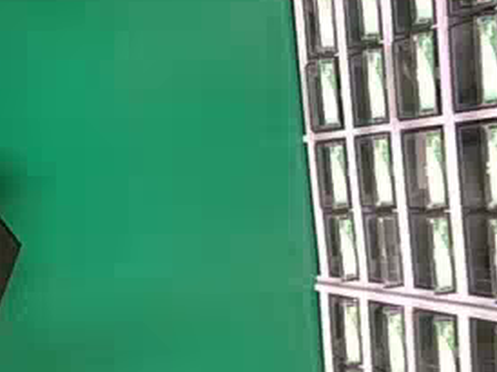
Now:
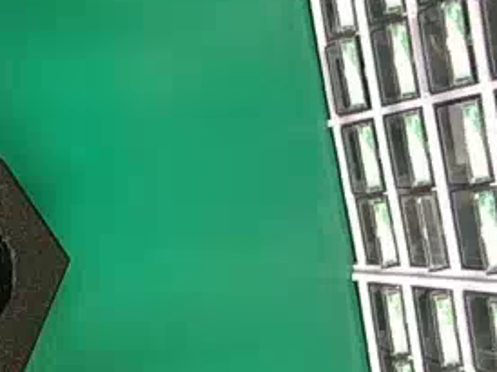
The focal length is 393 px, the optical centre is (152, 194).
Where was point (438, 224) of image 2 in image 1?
[396, 243]
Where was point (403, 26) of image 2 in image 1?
[379, 53]
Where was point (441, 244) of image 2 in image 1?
[397, 262]
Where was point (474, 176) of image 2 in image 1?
[431, 202]
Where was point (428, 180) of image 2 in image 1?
[391, 201]
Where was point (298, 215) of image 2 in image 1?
[267, 225]
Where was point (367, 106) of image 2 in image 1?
[340, 125]
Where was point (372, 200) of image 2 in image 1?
[338, 216]
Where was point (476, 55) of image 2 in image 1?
[441, 88]
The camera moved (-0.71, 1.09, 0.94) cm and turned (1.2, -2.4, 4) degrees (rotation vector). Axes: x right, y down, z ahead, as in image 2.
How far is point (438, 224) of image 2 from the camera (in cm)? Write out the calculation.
Match in image 1: (396, 243)
Lens distortion: small
Corrected for the turn = (396, 243) rotated by (-1.2, 2.4, -4) degrees = (423, 235)
Shift in x = 423 - 438 = -15 px
Pixels from centre = 423 - 152 = 271 px
Depth = (focal length · move right - pixels from centre · move ahead) / shift = (393 · (-0.71) - 271 · 0.94) / (-15) = (-279.03 - 254.74) / (-15) = -533.77 / (-15) = 35.6 cm
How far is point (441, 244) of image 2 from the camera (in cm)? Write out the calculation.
Match in image 1: (397, 262)
Lens distortion: small
Corrected for the turn = (397, 262) rotated by (-1.2, 2.4, -4) degrees = (426, 254)
Shift in x = 426 - 441 = -15 px
Pixels from centre = 426 - 152 = 274 px
Depth = (focal length · move right - pixels from centre · move ahead) / shift = (393 · (-0.71) - 274 · 0.94) / (-15) = (-279.03 - 257.56) / (-15) = -536.59 / (-15) = 35.8 cm
